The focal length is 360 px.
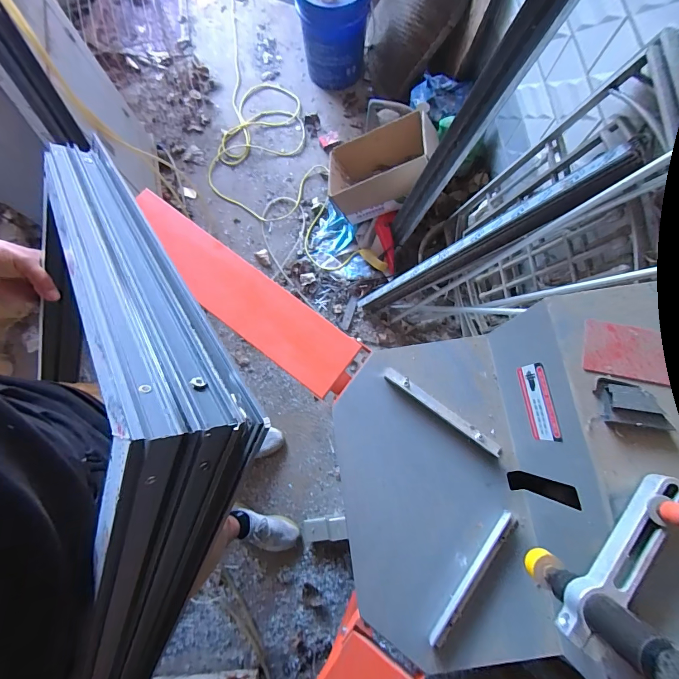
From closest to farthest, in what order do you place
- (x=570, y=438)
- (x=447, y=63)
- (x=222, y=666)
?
(x=570, y=438) → (x=222, y=666) → (x=447, y=63)

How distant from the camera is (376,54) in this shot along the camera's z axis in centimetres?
167.2

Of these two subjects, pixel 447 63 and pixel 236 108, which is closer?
pixel 447 63

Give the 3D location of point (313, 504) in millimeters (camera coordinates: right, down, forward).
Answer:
(-96, 606, 1333)

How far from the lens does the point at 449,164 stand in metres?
1.083

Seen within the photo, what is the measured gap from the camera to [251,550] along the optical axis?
52.84 inches

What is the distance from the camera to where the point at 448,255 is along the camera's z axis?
42.83 inches

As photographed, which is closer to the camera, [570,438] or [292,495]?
[570,438]

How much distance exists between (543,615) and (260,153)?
1.864m

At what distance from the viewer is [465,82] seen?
1.448 metres

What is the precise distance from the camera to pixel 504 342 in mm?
610

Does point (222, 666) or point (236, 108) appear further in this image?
point (236, 108)

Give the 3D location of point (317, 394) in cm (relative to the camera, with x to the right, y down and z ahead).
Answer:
(-3.9, 9.7, 64.4)

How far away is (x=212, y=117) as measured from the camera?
175.8 centimetres

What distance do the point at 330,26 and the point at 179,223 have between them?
1340 millimetres

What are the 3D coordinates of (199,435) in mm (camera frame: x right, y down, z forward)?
(-85, 59, 221)

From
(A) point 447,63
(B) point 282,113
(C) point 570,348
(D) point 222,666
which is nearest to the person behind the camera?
(C) point 570,348

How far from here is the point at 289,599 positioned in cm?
129.7

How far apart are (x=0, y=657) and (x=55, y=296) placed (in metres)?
0.468

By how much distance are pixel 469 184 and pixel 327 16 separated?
87.7 centimetres

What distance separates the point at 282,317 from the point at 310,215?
1.078 meters

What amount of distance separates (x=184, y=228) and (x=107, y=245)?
0.371 meters

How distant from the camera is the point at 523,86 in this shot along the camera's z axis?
1.174 meters
